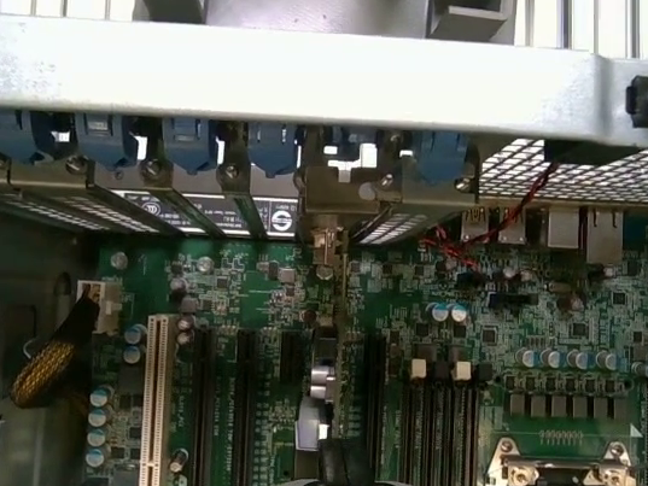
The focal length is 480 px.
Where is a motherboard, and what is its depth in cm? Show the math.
Location: (492, 374)
Edge pixels: (94, 378), (647, 390)
Span in pixels = √((647 − 94)² + (390 − 378)²) = 553 px
True span ≈ 27.4 cm
Depth = focal length × true span / span in pixels = 480 × 27.4 / 553 = 23.8 cm
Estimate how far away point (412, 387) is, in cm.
22.9
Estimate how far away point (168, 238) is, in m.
0.23
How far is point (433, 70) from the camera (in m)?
0.08
